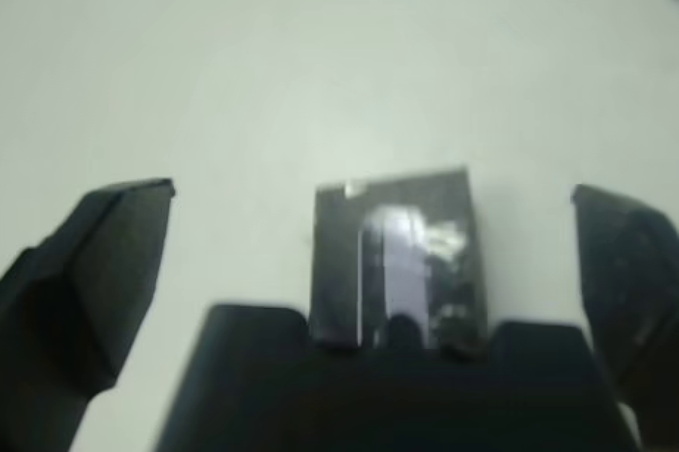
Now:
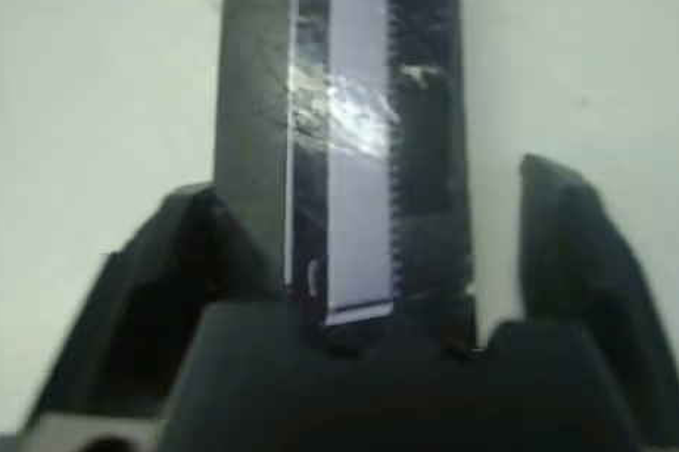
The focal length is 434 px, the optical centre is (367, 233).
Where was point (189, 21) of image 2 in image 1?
[295, 252]
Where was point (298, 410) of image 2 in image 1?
on the gripper
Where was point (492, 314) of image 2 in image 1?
out of view
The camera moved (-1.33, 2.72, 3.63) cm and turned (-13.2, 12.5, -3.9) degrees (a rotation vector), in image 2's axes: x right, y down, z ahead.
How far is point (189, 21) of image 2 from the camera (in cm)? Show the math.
Match in image 1: (295, 252)
Lens distortion: small
Without the rotation = (295, 252) rotated by (13.2, -12.5, 3.9) degrees = (192, 140)
Parallax in y = 140 - 21 = 119 px
Pixels from centre = 140 - 233 = -93 px
Depth = (focal length · move down - pixels from centre · move ahead) / parallax = (434 · 2.72 - (-93) · 3.63) / 119 = (1180.48 - (-337.59)) / 119 = 1518.07 / 119 = 12.8 cm
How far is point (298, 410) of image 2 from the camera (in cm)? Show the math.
Match in image 1: it moves with the camera, so can't triangulate
Depth by eye ≈ 4.6 cm
